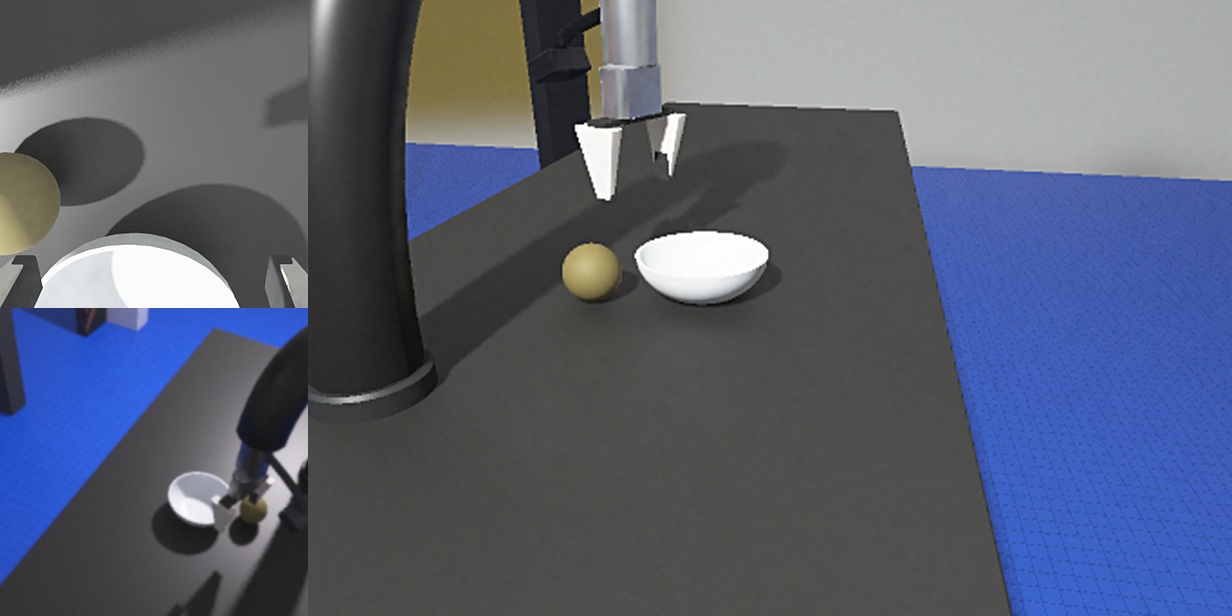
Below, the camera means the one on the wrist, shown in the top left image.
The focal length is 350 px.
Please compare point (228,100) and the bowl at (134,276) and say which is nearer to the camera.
point (228,100)

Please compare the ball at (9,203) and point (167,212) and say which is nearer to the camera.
the ball at (9,203)

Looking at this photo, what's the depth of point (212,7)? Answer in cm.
17.7 centimetres

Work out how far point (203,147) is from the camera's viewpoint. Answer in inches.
8.2 inches

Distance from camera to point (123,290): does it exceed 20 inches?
nope

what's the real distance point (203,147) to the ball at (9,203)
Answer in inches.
4.3 inches

